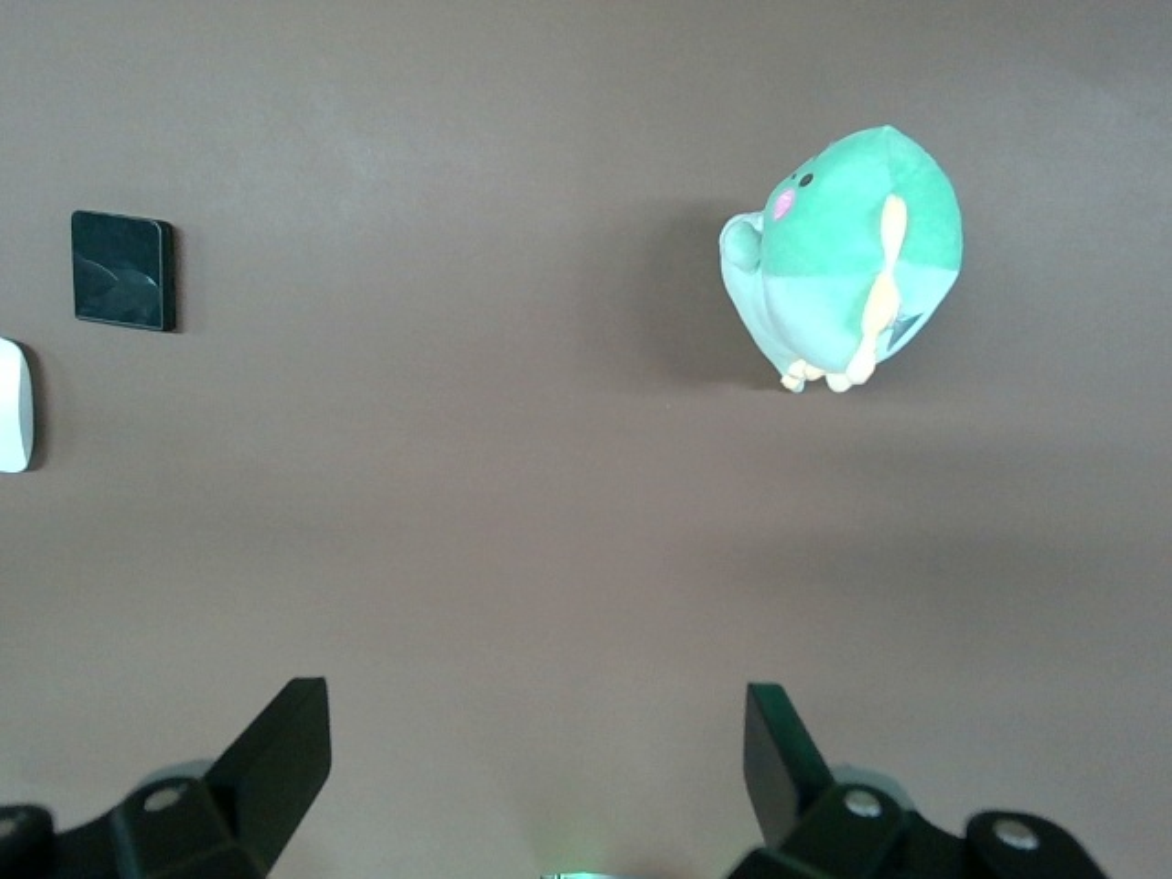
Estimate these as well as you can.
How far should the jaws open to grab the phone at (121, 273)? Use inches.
3.1 inches
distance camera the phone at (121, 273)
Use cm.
54.9 centimeters
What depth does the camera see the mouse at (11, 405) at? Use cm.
56.9 centimeters
